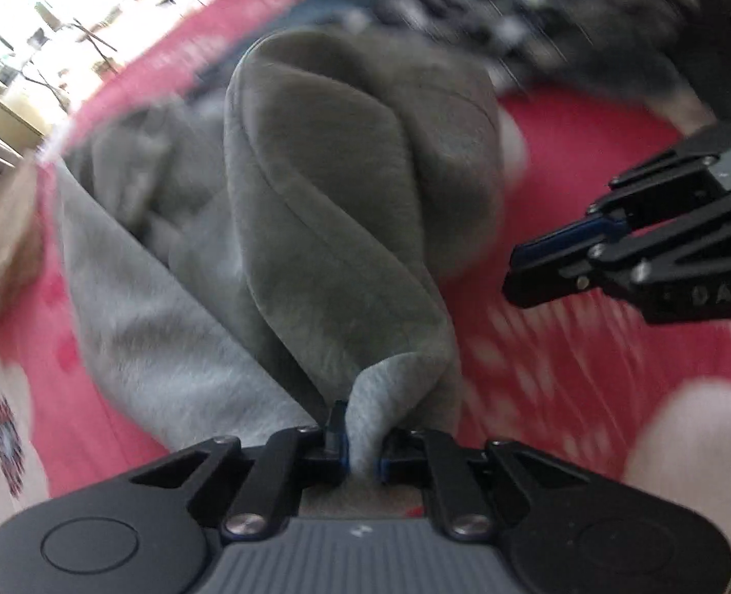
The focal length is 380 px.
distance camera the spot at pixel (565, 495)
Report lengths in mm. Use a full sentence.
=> The camera's distance to the spot at pixel (565, 495) comes out to 60 millimeters.
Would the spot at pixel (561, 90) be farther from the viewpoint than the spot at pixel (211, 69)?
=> nope
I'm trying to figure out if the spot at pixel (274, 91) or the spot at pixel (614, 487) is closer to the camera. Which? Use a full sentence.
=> For the spot at pixel (274, 91) versus the spot at pixel (614, 487), closer to the camera is the spot at pixel (614, 487).
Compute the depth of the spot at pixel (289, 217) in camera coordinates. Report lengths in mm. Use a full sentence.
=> Along the camera's viewing axis, the spot at pixel (289, 217) is 129 millimeters out.
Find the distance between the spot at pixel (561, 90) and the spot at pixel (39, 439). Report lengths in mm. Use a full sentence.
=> The distance separating the spot at pixel (561, 90) and the spot at pixel (39, 439) is roughly 632 millimeters.
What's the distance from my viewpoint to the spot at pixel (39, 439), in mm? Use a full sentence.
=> Measured from the camera, the spot at pixel (39, 439) is 287 millimeters away.
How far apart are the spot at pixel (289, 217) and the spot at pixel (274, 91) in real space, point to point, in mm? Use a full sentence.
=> Between the spot at pixel (289, 217) and the spot at pixel (274, 91), the distance is 50 millimeters.
